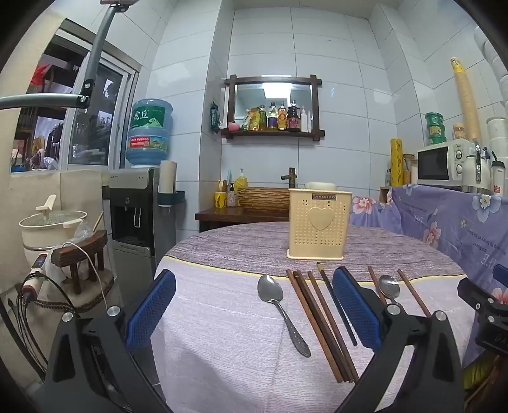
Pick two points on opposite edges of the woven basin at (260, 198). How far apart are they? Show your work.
Physical size ≈ 12.2 cm
Opposite edges: (263, 187), (263, 210)
Apparent size = 210 − 187 = 23 px
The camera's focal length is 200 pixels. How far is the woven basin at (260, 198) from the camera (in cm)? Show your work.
Distance = focal length × physical size / apparent size = 200 × 12.2 / 23 = 106.1 cm
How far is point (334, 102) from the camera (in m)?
1.282
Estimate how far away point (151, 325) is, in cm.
7.0
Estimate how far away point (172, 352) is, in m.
0.150
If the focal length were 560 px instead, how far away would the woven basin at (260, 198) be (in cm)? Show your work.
Distance = focal length × physical size / apparent size = 560 × 12.2 / 23 = 297.0 cm
